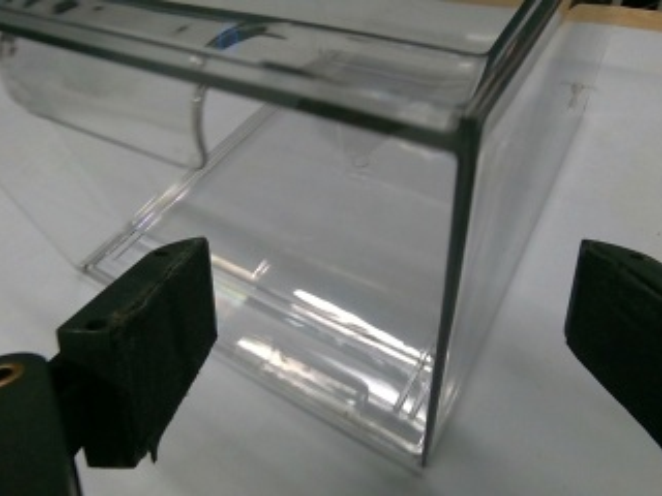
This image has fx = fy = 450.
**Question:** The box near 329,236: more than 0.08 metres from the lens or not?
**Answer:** yes

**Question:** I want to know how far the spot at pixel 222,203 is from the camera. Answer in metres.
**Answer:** 0.204 metres

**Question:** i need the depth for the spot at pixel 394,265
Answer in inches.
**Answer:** 6.7 inches

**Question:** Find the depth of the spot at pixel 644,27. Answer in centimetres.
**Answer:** 26.7 centimetres

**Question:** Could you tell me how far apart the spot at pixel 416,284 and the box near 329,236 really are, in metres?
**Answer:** 0.042 metres

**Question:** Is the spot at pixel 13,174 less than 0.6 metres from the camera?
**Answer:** yes

